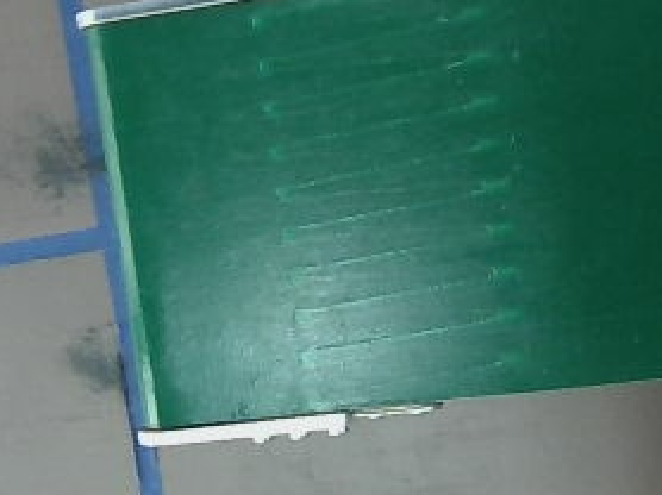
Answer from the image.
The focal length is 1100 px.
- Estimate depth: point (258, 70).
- 15.5 in
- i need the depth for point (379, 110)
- 15.3 in
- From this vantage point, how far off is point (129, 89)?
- 15.9 in
